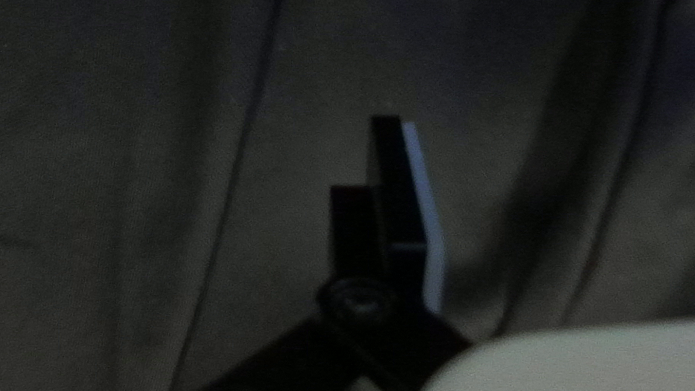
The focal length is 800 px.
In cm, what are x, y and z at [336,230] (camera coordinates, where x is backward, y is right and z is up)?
(-12.9, -0.2, -0.6)

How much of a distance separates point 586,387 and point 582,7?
127mm

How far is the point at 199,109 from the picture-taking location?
7.76 inches

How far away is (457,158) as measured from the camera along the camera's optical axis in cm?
20.0

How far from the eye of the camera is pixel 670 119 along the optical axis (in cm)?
19.3

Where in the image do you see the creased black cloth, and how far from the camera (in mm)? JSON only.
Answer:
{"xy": [1, 108], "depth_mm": 200}

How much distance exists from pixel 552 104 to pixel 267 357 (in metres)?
0.114

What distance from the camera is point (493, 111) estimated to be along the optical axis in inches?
7.71

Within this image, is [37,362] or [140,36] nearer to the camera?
[140,36]

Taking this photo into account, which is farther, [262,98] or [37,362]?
[37,362]

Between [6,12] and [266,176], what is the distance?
7.4cm

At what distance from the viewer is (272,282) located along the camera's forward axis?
0.702ft

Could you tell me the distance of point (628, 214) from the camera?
0.203 m

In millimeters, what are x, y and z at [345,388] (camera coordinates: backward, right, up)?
(-104, 0, -24)

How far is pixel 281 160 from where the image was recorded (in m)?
0.202

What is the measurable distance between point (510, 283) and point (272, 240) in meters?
0.062

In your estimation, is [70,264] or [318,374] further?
[70,264]

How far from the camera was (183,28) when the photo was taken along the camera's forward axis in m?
0.191
